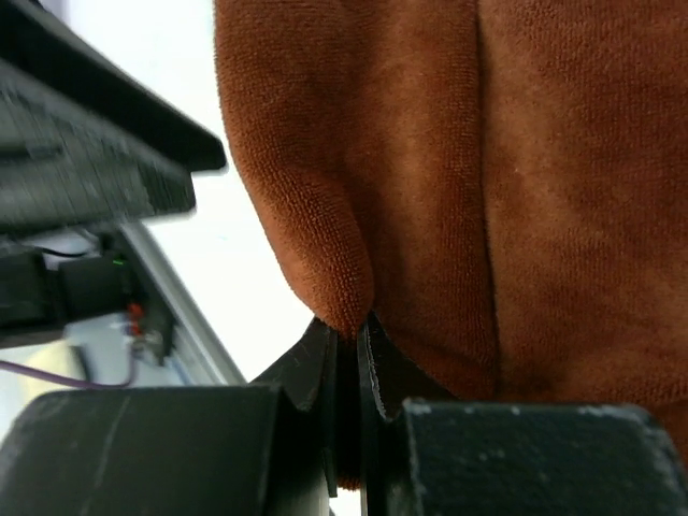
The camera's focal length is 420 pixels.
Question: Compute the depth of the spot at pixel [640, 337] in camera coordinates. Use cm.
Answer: 11.1 cm

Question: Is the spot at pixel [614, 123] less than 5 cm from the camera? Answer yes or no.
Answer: no

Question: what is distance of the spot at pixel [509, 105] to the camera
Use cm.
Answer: 12.6 cm

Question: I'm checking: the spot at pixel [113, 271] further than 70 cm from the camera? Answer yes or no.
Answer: no

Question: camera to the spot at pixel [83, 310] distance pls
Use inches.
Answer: 15.6 in

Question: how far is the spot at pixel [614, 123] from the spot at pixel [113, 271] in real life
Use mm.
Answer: 438 mm

